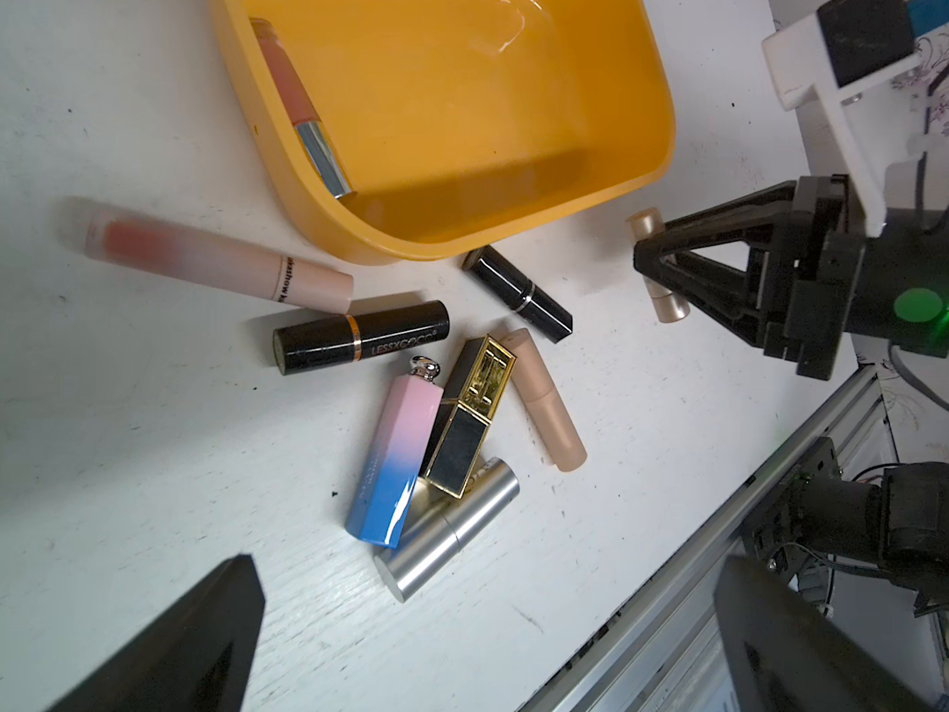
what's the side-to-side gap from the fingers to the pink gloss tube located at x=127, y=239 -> From here, 134 mm to the left.
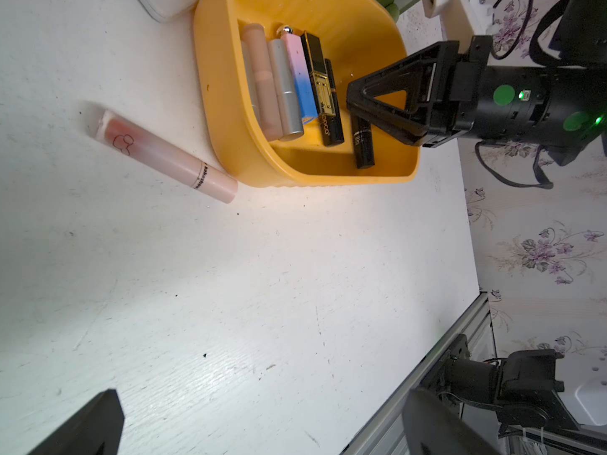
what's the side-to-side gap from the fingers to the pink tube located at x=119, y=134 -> From here, 87 mm to the left.
